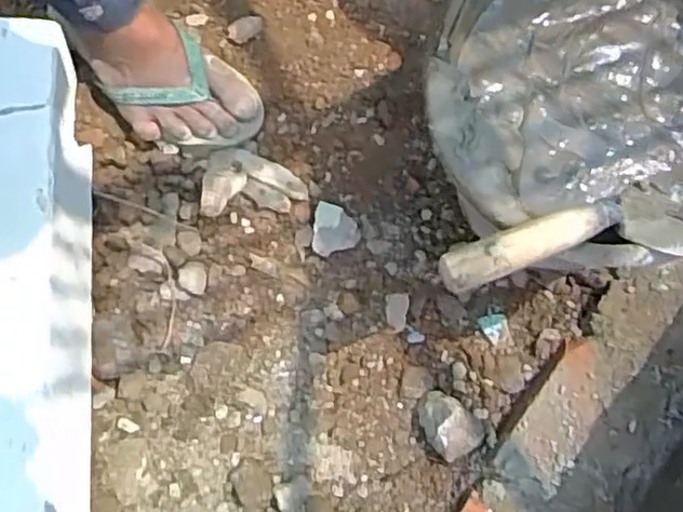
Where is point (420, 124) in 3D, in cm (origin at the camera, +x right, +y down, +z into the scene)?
(8.8, -14.6, 75.8)

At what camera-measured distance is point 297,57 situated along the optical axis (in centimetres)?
77.2

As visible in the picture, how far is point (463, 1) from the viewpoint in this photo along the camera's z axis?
571 mm

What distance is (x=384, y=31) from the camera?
78.4 cm

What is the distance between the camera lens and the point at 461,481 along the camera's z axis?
0.675 metres

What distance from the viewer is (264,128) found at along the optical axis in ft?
2.449

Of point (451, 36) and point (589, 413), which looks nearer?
point (451, 36)

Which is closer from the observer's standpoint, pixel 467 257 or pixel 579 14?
pixel 467 257

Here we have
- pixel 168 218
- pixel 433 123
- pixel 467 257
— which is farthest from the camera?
pixel 168 218

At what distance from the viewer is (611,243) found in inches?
20.16

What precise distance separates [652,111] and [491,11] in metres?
0.168

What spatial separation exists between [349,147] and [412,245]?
0.422 ft

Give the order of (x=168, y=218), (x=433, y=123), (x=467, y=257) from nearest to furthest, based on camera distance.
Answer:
1. (x=467, y=257)
2. (x=433, y=123)
3. (x=168, y=218)

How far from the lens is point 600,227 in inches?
19.08

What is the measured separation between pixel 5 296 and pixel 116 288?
0.143 meters

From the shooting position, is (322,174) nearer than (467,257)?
No

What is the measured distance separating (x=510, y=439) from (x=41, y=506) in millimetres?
415

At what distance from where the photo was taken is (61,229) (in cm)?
59.4

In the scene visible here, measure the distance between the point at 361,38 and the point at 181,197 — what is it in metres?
0.270

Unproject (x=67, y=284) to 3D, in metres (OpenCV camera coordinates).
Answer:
(-0.240, 0.025, 0.599)

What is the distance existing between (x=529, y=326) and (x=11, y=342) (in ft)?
1.596

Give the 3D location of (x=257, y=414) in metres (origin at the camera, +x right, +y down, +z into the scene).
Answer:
(-0.083, 0.157, 0.677)

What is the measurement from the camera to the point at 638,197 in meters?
0.529
